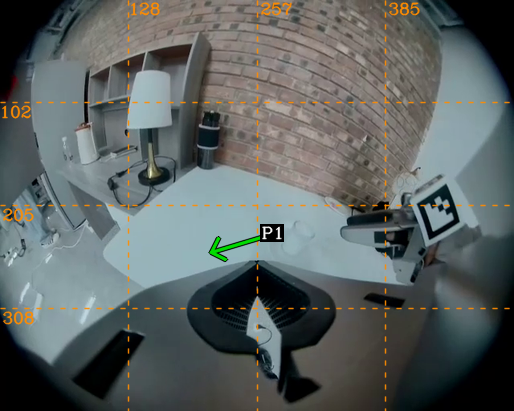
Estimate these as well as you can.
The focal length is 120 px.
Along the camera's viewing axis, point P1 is 25 centimeters out.
